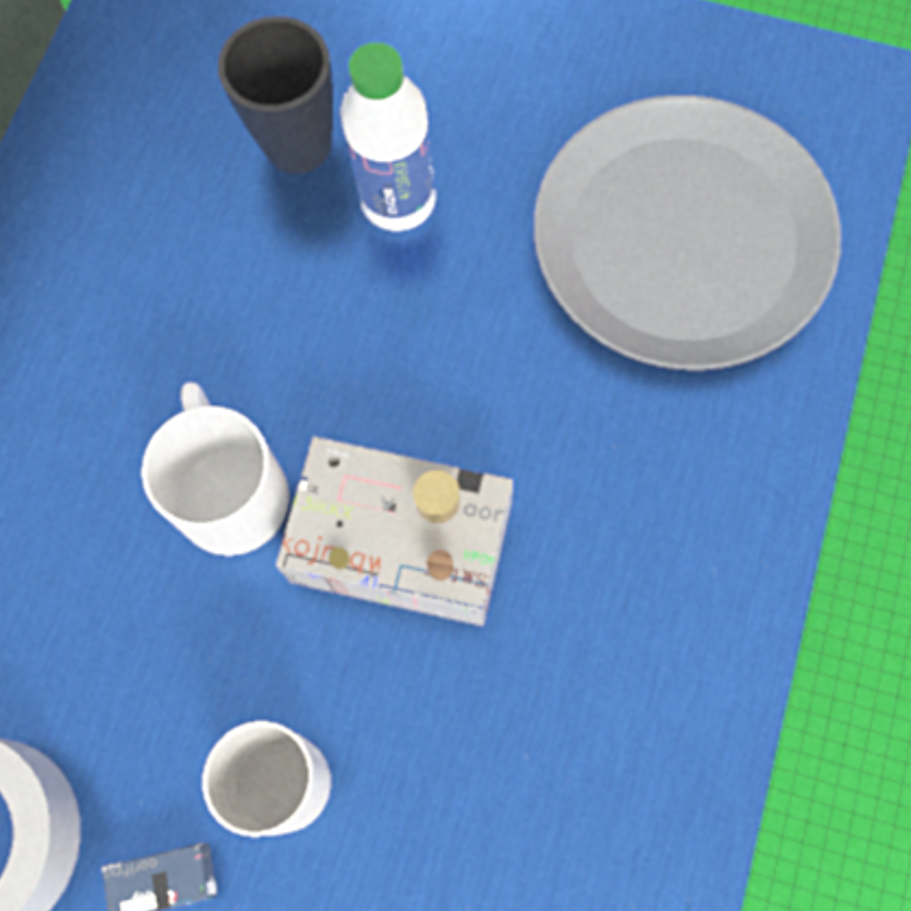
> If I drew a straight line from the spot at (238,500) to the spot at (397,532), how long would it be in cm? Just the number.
12
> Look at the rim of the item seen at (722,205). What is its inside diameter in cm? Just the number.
19
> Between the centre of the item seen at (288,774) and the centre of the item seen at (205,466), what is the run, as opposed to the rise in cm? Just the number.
17
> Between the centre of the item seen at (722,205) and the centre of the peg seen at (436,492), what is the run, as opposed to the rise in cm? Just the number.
25
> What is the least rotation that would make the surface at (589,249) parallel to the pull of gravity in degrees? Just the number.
90
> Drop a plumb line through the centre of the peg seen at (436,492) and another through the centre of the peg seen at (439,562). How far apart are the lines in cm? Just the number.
4
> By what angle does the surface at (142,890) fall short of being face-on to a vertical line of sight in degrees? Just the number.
0
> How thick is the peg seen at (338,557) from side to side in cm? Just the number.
1
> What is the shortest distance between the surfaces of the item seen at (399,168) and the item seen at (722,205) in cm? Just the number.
7
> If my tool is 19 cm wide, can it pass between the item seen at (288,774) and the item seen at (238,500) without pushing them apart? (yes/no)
No.
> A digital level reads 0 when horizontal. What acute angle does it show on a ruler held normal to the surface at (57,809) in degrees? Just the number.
1
